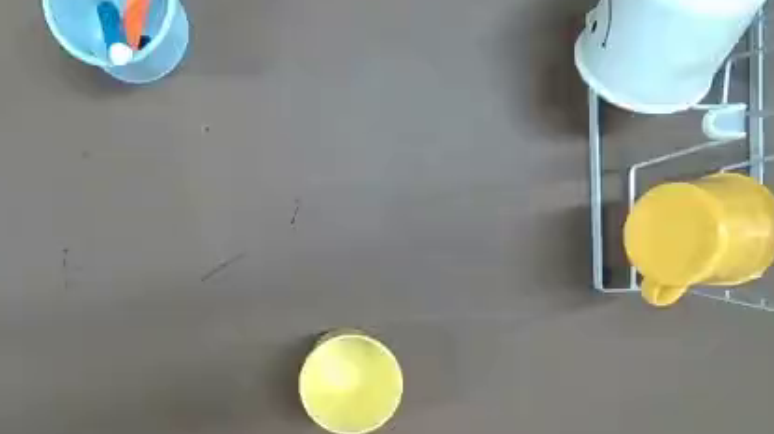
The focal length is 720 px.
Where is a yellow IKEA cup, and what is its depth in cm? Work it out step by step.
Position in the image: (351, 379)
Opposite edges: (307, 355), (393, 412)
Size in the image = √((393 − 307)² + (412 − 355)²) = 103 px
Physical size ≈ 7.7 cm
Depth = focal length × physical size ÷ size in the image = 720 × 7.7 ÷ 103 = 53.8 cm
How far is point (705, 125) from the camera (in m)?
0.432
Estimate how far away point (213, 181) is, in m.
0.593
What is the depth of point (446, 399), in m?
0.619
